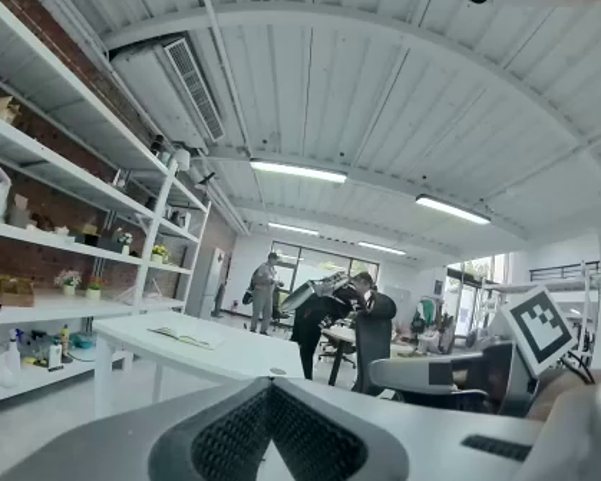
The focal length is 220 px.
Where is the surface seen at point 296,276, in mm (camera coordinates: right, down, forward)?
(-99, 900, 5419)

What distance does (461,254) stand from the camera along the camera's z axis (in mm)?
4734

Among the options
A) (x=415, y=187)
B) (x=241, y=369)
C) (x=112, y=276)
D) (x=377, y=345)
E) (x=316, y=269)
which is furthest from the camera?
(x=316, y=269)

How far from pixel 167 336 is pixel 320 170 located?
2.403 m

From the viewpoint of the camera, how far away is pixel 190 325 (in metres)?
0.927

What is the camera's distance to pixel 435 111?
184.8 cm

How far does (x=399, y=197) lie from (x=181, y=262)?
12.605 ft

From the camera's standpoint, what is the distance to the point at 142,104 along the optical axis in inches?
69.01

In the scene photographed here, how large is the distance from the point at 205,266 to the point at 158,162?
2.128 metres

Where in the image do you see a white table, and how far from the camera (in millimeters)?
(235,356), 670 millimeters

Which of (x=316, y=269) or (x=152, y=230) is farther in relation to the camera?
(x=316, y=269)

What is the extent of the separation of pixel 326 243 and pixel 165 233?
3864mm

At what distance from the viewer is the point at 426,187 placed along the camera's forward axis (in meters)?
3.058

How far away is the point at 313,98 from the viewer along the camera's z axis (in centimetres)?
205.5

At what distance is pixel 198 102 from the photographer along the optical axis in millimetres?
1865

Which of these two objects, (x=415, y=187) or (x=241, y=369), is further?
(x=415, y=187)

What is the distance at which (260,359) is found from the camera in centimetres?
71.1

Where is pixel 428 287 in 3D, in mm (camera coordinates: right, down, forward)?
(3479, 1179, 5478)

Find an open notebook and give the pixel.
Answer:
[184,330]
